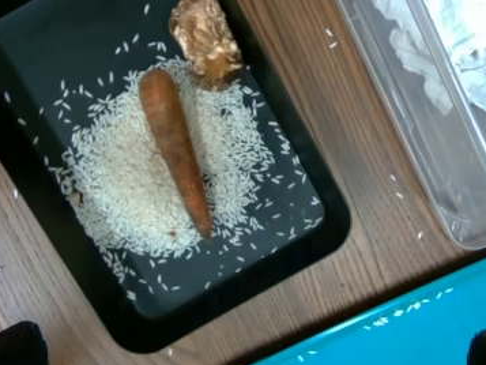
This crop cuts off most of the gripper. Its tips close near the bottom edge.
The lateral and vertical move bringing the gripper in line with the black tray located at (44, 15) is 152 mm left and 47 mm up.
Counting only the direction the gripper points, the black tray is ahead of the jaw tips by 264 mm.
